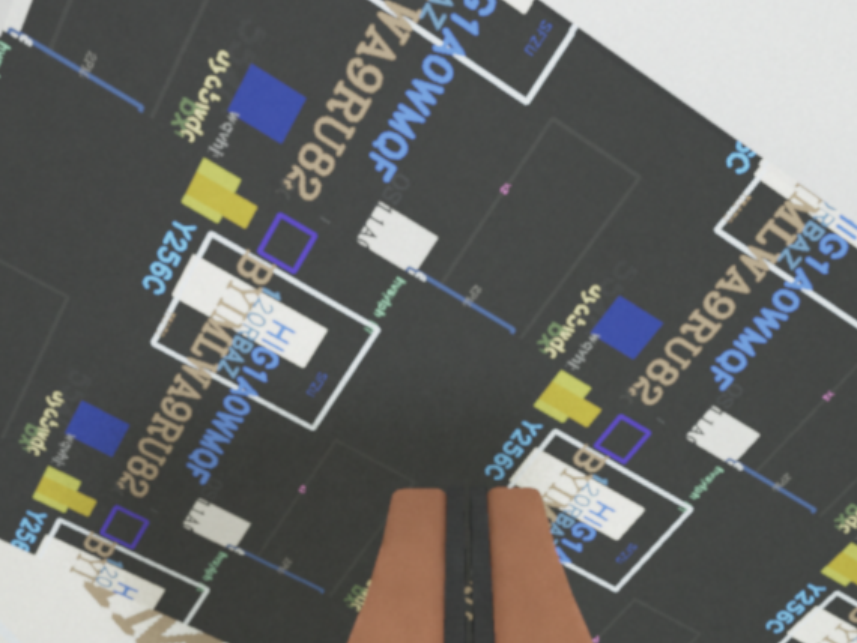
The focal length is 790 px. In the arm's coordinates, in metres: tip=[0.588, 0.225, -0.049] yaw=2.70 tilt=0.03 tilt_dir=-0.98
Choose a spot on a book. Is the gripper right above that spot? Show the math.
Book: pixel (438, 314)
Spot straight below the gripper: (469, 414)
Offset right in the image ≈ -0.005 m
Offset up in the image ≈ 0.017 m
Image right, in the arm's axes = (cos(yaw), sin(yaw)) = (cos(2.70), sin(2.70)) = (-0.904, 0.427)
Image up, in the arm's axes = (-sin(yaw), cos(yaw)) = (-0.427, -0.904)
Move = offset right × image right + offset up × image up = -0.005 × (-0.904, 0.427) + 0.017 × (-0.427, -0.904) = (-0.003, -0.018) m
New position = tip + move = (0.588, 0.225) + (-0.003, -0.018) = (0.585, 0.207) m
Distance to move = √((-0.003)² + (-0.018)²) = 0.018 m
Lined up (within 0.02 m)? 0.018 < 0.02, so yes
